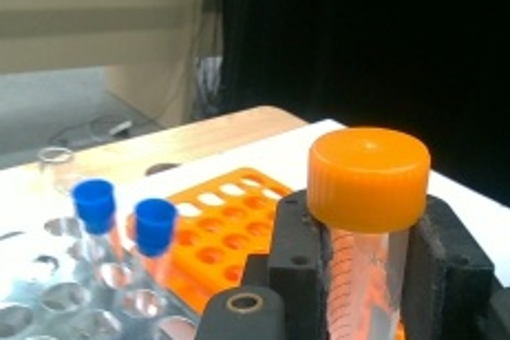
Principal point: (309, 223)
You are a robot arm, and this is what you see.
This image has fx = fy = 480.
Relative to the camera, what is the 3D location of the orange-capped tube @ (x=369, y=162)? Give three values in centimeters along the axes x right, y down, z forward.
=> [1.0, -1.0, 7.9]
